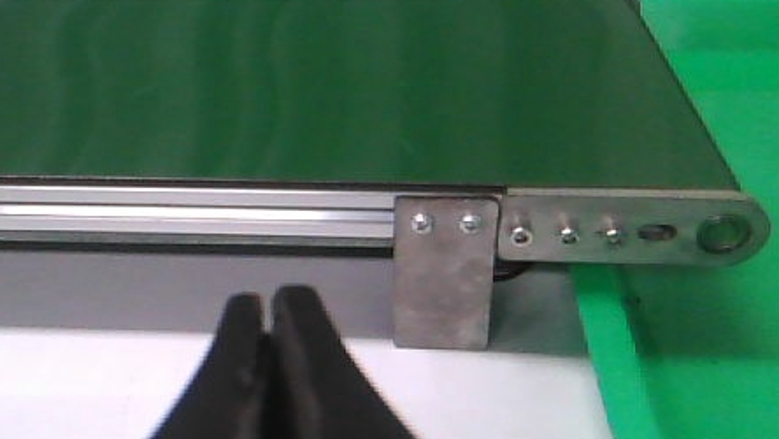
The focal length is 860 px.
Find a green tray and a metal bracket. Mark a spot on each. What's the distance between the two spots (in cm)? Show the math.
Green tray: pixel (736, 371), depth ≈ 29.6 cm
Metal bracket: pixel (446, 274), depth ≈ 29.6 cm
Difference in the image plane ≈ 10.3 cm
Depth difference = 29.6 − 29.6 = 0.0 cm
Straight-line distance = √(difference in the image plane² + depth difference²) = √(10.3² + 0.0²) = 10.3 cm
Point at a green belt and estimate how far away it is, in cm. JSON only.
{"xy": [167, 81], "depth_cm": 35.2}
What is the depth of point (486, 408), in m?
0.295
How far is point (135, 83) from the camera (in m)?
0.352
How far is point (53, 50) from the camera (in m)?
0.379
